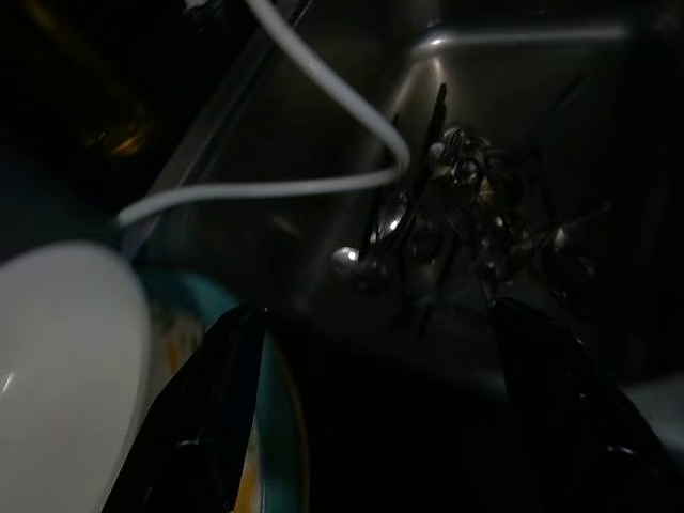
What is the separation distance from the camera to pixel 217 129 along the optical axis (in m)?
0.390

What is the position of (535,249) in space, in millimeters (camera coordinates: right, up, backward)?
(182, 5, -414)

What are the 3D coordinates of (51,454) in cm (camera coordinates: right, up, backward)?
(-12.0, -8.2, -17.7)

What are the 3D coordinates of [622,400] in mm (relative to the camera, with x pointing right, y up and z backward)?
(46, -25, -73)

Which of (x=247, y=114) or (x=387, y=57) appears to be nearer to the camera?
(x=247, y=114)

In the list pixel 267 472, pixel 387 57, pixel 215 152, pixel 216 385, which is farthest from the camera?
pixel 387 57

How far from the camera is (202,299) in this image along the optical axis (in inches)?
8.86

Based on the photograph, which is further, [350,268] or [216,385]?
[350,268]

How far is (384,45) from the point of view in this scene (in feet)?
1.885

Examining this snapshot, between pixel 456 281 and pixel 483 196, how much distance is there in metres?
0.099

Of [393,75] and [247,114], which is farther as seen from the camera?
[393,75]

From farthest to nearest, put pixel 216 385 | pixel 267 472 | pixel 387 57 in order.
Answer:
pixel 387 57
pixel 267 472
pixel 216 385

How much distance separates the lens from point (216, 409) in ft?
0.237

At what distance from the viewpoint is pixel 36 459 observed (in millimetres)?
178

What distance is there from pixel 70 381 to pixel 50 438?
2.4 cm

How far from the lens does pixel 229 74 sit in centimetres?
41.0

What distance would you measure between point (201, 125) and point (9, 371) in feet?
0.847

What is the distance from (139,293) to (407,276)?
330 millimetres

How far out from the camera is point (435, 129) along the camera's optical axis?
54.9cm

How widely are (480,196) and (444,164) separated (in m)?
0.068

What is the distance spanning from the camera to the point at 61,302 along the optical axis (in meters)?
0.192

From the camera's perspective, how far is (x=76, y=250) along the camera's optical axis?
0.628ft

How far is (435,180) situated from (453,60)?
0.204m
